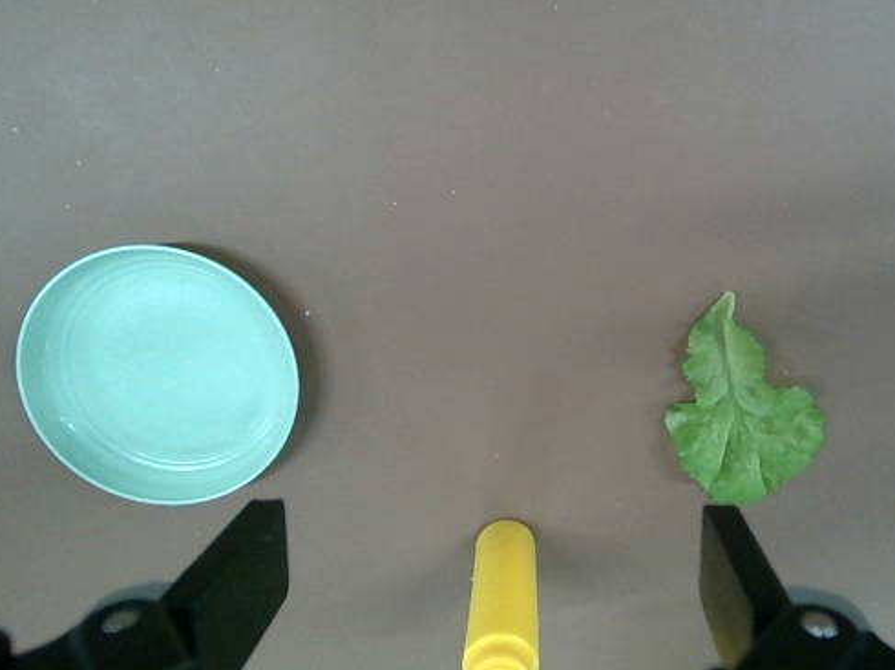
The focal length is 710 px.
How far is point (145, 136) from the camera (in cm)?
49.5
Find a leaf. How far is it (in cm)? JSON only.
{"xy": [747, 435], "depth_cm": 55.1}
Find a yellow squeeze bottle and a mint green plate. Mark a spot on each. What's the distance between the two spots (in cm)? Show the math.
Yellow squeeze bottle: at (499, 661), depth ≈ 42.4 cm
Mint green plate: at (159, 371), depth ≈ 52.6 cm
Difference across the image ≈ 30.6 cm
Depth difference = 52.6 - 42.4 = 10.2 cm
Distance = sqrt(difference across the image^2 + depth difference^2) = sqrt(30.6^2 + 10.2^2) = 32.3 cm
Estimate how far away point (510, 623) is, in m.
0.447
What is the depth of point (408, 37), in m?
0.488
